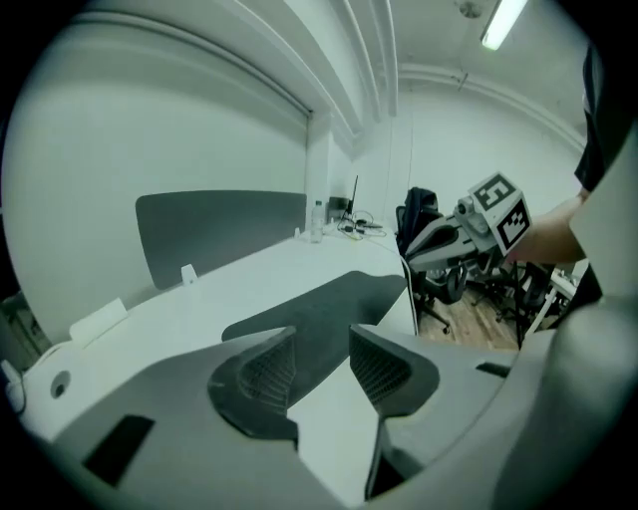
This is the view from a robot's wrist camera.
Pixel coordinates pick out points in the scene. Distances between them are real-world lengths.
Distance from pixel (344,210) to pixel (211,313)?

165.3 cm

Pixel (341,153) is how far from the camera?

152.3 cm

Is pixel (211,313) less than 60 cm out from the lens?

Yep

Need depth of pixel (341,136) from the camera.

143.0 cm

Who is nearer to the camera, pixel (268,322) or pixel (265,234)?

Pixel (268,322)

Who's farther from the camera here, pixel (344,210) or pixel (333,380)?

Pixel (344,210)

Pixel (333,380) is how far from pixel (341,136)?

195.4 cm

